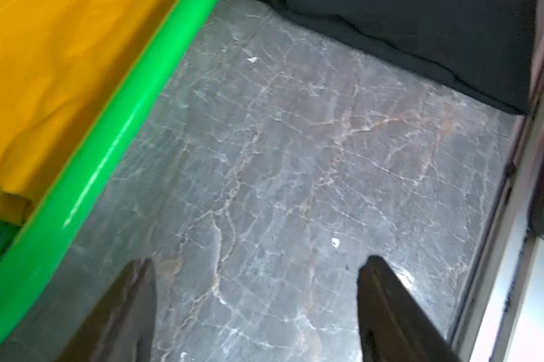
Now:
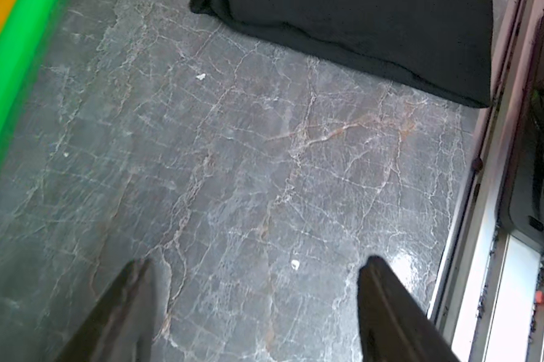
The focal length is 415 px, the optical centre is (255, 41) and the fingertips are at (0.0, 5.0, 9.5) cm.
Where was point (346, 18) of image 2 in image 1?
[395, 16]
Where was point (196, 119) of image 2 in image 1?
[247, 99]
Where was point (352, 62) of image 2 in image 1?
[396, 60]
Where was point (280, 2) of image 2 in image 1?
out of view
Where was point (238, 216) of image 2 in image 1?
[284, 192]
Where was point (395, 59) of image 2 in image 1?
[438, 60]
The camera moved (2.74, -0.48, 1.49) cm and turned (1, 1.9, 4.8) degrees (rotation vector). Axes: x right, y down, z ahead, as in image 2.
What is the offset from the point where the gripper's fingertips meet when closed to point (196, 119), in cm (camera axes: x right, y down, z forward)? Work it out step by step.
In image 1: (247, 99)
Lens distortion: small
With the camera's turn undone = (247, 99) rotated by (-1, -1.9, -4.8) degrees = (238, 108)
Disparity in x = 238 - 196 = 42 px
Pixels from centre = 238 - 255 = -17 px
Depth = (focal length * move right - pixels from centre * move ahead) / disparity = (415 * 2.74 - (-17) * 1.49) / 42 = (1137.1 - (-25.33)) / 42 = 1162.43 / 42 = 27.7 cm
Right of the camera ≈ -4.0 cm
Down from the camera ≈ 4.9 cm
Offset = (right, down, depth) - fingertips = (-4.0, 4.9, 27.7) - (0.0, 5.0, 9.5) = (-4.0, -0.1, 18.2) cm
If I closed now, would that point be between the fingertips? no
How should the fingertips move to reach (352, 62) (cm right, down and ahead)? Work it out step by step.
In image 1: (396, 60)
Lens distortion: small
With the camera's turn undone = (396, 60) rotated by (-1, -1.9, -4.8) degrees = (382, 56)
Disparity in x = 382 - 352 = 30 px
Pixels from centre = 382 - 255 = 127 px
Depth = (focal length * move right - pixels from centre * move ahead) / disparity = (415 * 2.74 - 127 * 1.49) / 30 = (1137.1 - 189.23) / 30 = 947.87 / 30 = 31.6 cm
Right of the camera = (x - centre x) * depth / focal length = (352 - 255) * 31.6 / 415 = 7.4 cm
Down from the camera = (y - centre y) * depth / focal length = (62 - 41) * 31.6 / 415 = 1.6 cm
Offset = (right, down, depth) - fingertips = (7.4, 1.6, 31.6) - (0.0, 5.0, 9.5) = (7.4, -3.4, 22.1) cm
If I closed now, would that point be between the fingertips? no
